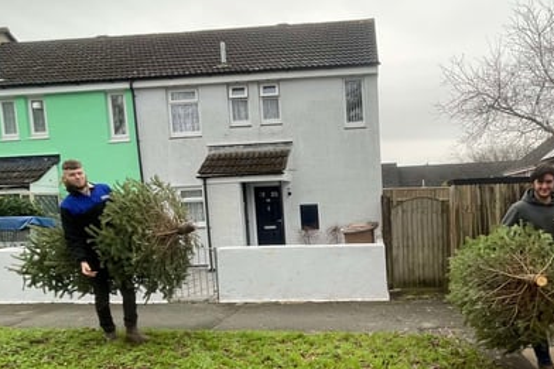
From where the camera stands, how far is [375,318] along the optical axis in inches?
267

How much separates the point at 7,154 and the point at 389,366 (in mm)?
17292

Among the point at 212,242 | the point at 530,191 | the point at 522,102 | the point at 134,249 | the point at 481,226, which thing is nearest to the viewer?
the point at 530,191

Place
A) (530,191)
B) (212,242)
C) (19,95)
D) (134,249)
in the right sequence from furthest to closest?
1. (19,95)
2. (212,242)
3. (134,249)
4. (530,191)

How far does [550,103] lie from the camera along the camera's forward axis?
11667 millimetres

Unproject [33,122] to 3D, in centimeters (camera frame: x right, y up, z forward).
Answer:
(-815, 194, 1817)

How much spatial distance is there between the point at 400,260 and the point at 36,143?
14432 mm

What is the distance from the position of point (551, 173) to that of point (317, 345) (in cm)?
329

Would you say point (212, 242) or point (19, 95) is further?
point (19, 95)

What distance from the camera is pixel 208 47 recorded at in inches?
738

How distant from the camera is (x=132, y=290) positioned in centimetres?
575

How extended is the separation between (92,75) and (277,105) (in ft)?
21.3

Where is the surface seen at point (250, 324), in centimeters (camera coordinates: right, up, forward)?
(-37, -216, 695)

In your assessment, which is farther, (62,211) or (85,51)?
(85,51)

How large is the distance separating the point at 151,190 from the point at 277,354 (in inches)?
98.0

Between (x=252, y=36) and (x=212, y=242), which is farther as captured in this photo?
(x=252, y=36)

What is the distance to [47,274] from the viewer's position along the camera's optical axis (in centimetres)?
601

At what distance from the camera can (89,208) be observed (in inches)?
219

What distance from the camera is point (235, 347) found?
552 centimetres

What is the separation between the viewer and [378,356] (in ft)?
15.8

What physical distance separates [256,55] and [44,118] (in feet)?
24.9

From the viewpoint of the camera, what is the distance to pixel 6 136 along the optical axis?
18.3 meters

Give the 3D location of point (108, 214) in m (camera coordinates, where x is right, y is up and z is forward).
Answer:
(-1.81, -0.38, 5.52)
